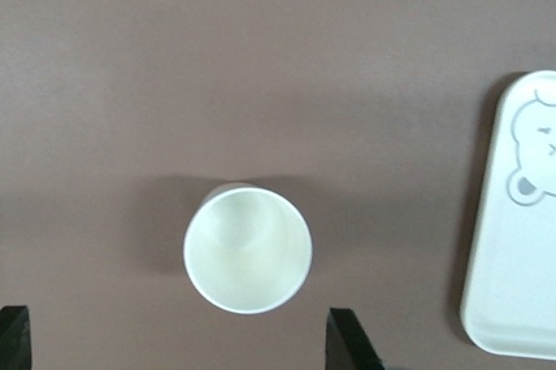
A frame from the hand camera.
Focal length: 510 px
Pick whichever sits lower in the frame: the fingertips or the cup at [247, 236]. the fingertips
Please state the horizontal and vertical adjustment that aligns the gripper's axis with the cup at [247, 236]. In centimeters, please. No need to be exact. 4 cm right; 3 cm down
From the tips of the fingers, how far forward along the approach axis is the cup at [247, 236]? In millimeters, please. 215 mm
